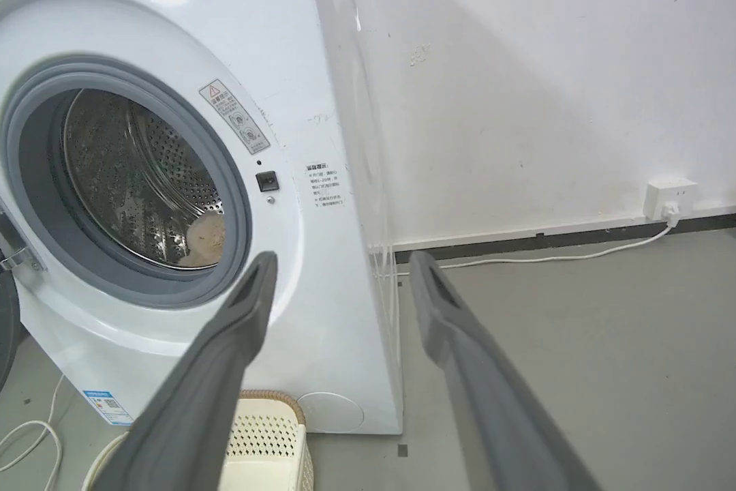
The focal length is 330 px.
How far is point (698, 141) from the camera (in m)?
0.737
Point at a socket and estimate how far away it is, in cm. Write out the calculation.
Location: (677, 189)
Edges: (645, 199), (695, 199)
Apparent size = 695 - 645 = 50 px
Actual size ≈ 11.2 cm
Depth = focal length · actual size / apparent size = 330 · 11.2 / 50 = 73.9 cm
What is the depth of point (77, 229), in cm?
51.5
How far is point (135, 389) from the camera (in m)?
0.600
